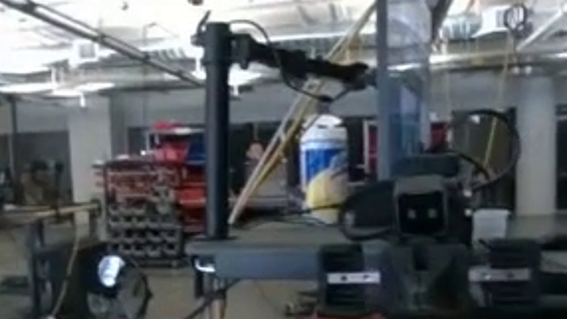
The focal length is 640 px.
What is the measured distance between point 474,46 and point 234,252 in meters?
4.395

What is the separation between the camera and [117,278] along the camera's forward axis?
13.701 feet

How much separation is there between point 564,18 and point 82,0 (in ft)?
11.944

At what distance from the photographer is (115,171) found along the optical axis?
15.205 ft

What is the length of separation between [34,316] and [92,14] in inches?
95.99

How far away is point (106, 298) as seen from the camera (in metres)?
4.161

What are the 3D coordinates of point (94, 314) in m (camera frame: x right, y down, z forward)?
(-1.266, 1.027, 4.122)

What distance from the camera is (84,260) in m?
4.188

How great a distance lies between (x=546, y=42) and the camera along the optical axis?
16.617 feet

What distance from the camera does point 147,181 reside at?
4.642 meters

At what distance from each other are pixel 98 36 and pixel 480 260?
4966 millimetres

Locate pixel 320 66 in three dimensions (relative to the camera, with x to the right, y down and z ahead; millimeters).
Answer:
(71, -184, 1338)

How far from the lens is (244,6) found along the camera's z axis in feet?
17.072

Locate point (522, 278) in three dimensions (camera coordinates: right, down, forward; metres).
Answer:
(0.200, 0.101, 0.543)

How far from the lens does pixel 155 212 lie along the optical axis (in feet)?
15.108

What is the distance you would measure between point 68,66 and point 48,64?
164 mm

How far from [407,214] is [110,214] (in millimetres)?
4247

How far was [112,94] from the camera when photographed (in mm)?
5213
